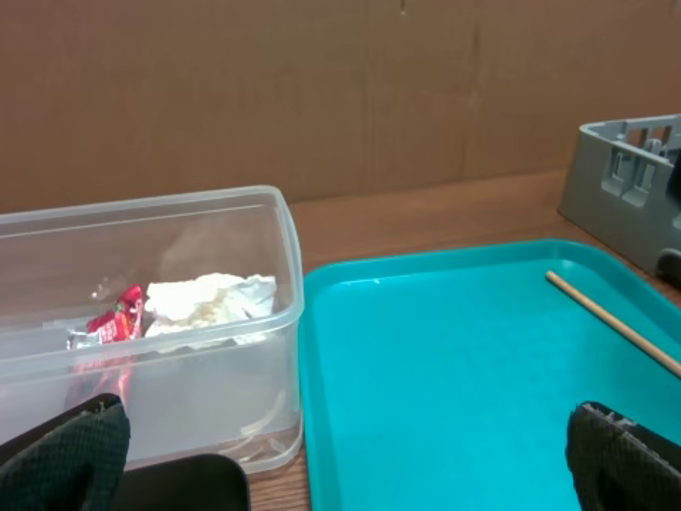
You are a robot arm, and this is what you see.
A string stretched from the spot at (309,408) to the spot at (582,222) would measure 40.0 cm.
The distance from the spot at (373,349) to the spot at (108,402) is 28.3 cm.
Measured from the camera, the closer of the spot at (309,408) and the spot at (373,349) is the spot at (309,408).
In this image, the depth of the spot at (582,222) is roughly 52.5 cm.
